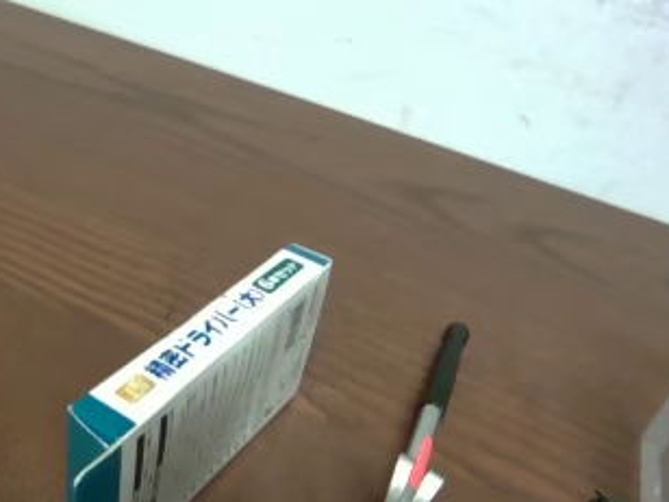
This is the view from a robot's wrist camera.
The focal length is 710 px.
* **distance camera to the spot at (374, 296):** 42.1 cm
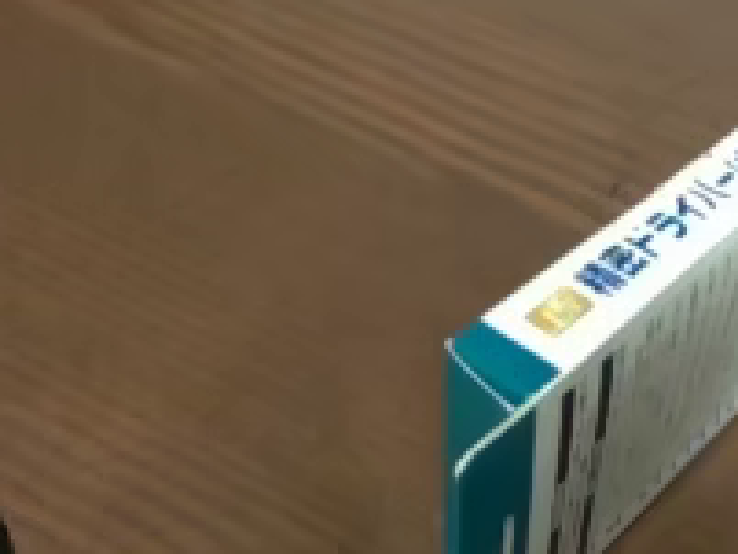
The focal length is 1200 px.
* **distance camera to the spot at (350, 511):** 28.4 cm
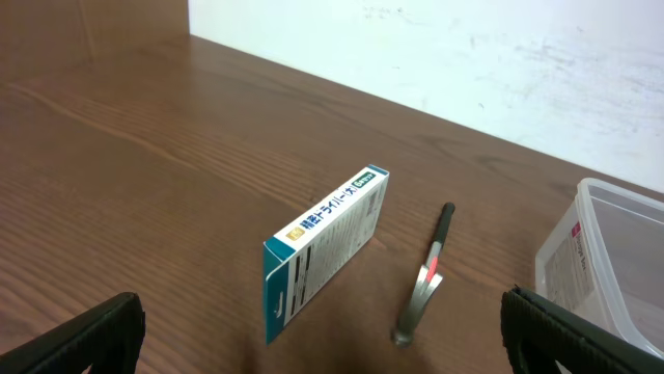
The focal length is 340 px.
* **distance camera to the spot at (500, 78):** 52.8 cm
